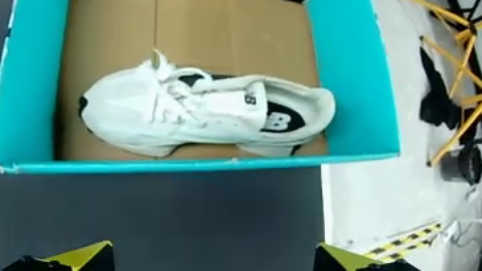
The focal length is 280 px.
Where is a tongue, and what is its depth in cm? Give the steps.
Position in the image: (247, 102)
Edges: (215, 114), (267, 104)
Size in the image = √((267 - 215)² + (114 - 104)²) = 53 px
Actual size ≈ 5.4 cm
Distance from the camera = focal length · actual size / size in the image = 280 · 5.4 / 53 = 28.5 cm
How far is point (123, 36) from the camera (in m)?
0.359
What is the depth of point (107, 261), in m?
0.097
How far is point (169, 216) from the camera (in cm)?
35.8
